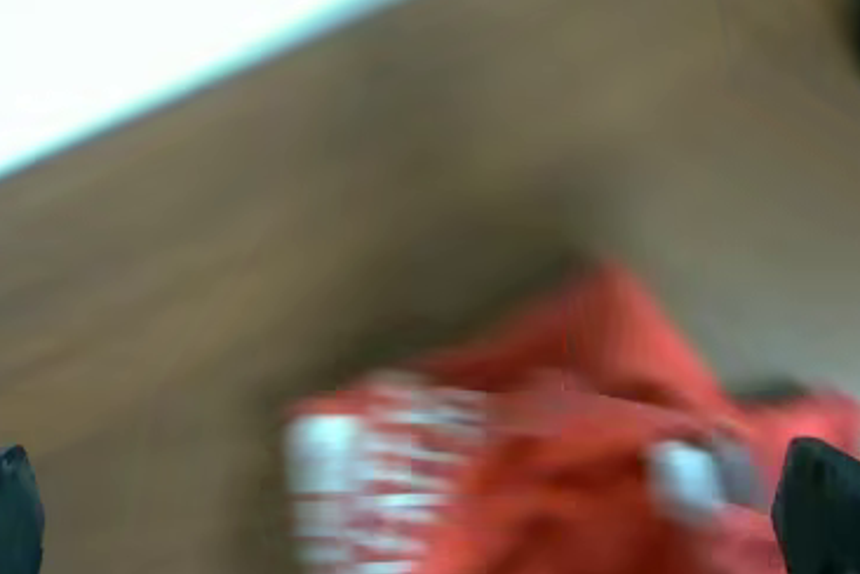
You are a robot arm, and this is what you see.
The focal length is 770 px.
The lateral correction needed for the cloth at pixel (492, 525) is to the right.
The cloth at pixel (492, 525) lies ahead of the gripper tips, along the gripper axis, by 18 cm.
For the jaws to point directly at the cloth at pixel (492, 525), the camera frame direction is down.
